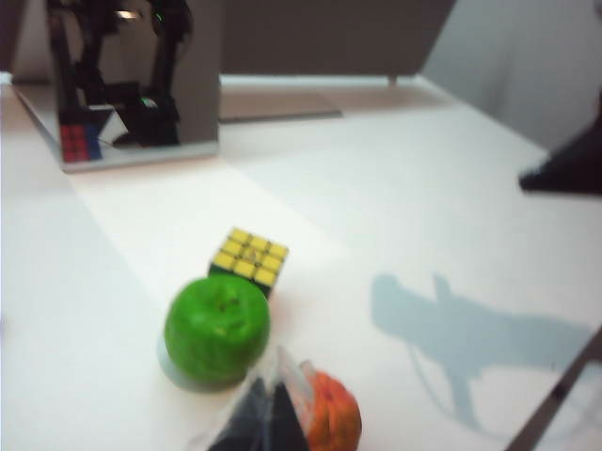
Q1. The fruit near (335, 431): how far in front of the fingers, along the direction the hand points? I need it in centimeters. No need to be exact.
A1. 11 cm

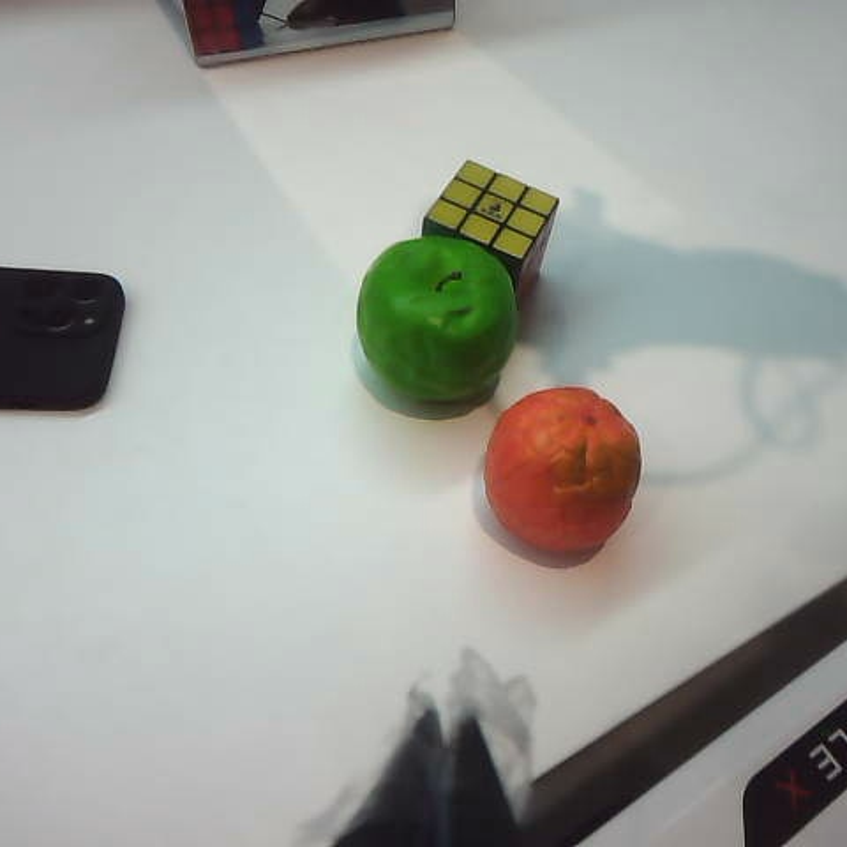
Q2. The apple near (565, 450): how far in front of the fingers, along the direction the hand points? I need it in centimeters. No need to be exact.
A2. 22 cm

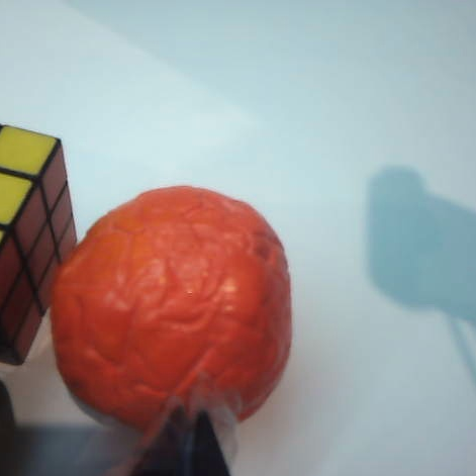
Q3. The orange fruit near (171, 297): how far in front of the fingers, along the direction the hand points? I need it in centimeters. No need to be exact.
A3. 3 cm

